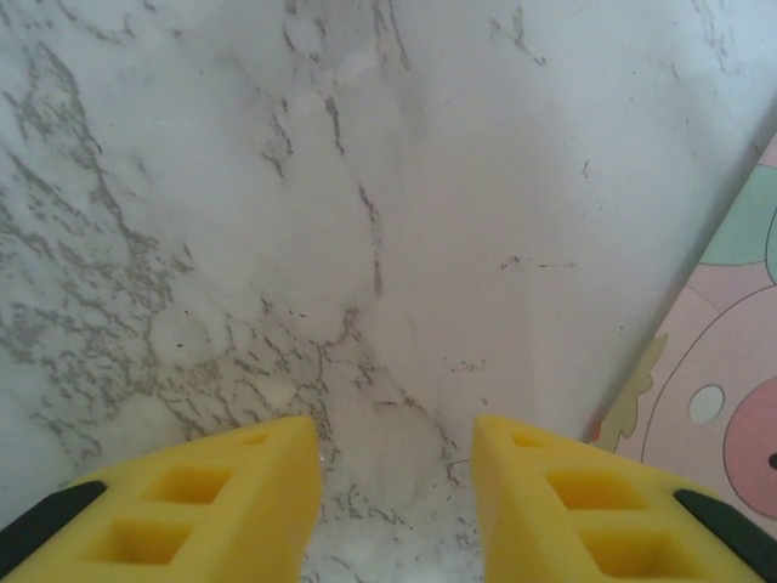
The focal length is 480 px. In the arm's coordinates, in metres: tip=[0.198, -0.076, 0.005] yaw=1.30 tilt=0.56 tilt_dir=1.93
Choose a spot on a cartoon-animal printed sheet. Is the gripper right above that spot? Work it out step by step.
Cartoon-animal printed sheet: pixel (695, 412)
Spot straight below the gripper: (389, 436)
Error right in the picture ≈ 0.090 m
Error up in the picture ≈ -0.009 m (as if seen from straight overhead; perspective puts the point's pixel above the landing spot)
Picture right, in the arm's axes = (cos(yaw), sin(yaw)) = (cos(1.30), sin(1.30)) = (0.267, 0.964)
Picture up, in the arm's axes = (-sin(yaw), cos(yaw)) = (-0.964, 0.267)
Move = error right × picture right + error up × picture up = 0.090 × (0.267, 0.964) + (-0.009) × (-0.964, 0.267) = (0.033, 0.084) m
New position = tip + move = (0.198, -0.076) + (0.033, 0.084) = (0.231, 0.008) m
Distance to move = √(0.033² + 0.084²) = 0.090 m
Lined up (within 0.02 m)? 0.090 ≥ 0.02, so no
